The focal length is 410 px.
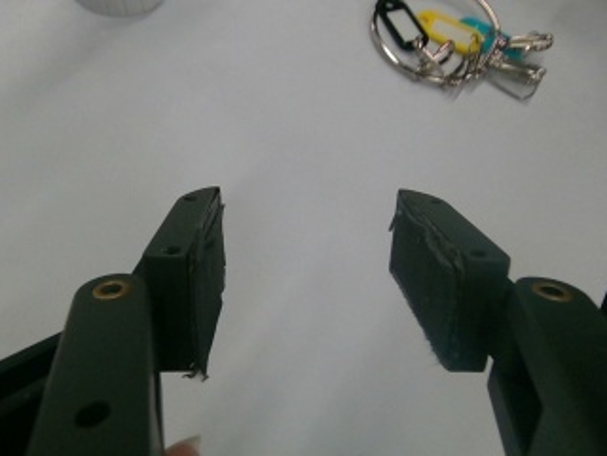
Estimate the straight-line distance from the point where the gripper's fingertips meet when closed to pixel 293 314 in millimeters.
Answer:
96

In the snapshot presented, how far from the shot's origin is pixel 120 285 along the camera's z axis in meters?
0.075

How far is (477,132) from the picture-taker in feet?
0.839

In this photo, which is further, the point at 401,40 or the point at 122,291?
the point at 401,40

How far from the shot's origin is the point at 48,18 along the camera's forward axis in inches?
8.85

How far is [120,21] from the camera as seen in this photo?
0.233 meters

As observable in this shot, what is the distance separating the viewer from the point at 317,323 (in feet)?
0.633

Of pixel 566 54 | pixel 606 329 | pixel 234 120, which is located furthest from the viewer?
pixel 566 54

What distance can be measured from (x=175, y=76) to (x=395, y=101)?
13.0 cm

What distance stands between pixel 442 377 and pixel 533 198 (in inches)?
4.79

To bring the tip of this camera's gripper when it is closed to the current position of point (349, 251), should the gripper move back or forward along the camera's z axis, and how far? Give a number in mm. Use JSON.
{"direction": "forward", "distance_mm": 102}

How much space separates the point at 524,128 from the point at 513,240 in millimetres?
80

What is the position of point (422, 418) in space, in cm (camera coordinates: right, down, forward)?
(5.3, 8.6, 18.7)

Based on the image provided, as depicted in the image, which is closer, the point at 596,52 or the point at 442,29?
the point at 442,29

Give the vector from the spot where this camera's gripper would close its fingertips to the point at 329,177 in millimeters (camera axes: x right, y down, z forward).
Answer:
(14, -22, 115)

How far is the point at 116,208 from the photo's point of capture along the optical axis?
0.193 meters

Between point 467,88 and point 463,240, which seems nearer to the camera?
point 463,240

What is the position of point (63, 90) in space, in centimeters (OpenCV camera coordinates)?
(-12.7, -7.3, 21.0)

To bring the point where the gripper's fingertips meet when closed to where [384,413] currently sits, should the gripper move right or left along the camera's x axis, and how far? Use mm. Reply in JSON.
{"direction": "right", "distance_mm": 37}

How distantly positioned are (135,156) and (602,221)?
0.267 metres

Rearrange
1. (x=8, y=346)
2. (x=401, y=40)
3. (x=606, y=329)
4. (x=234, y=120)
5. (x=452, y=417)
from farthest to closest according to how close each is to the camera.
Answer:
(x=401, y=40) → (x=234, y=120) → (x=452, y=417) → (x=8, y=346) → (x=606, y=329)

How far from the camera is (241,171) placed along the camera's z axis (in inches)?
8.42

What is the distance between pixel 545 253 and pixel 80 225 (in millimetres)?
243

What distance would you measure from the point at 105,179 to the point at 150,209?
28 mm

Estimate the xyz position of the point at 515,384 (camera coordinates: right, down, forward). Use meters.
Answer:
(0.037, 0.028, 0.074)

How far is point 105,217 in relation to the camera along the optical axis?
190 mm

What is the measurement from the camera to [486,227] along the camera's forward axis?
0.760 feet
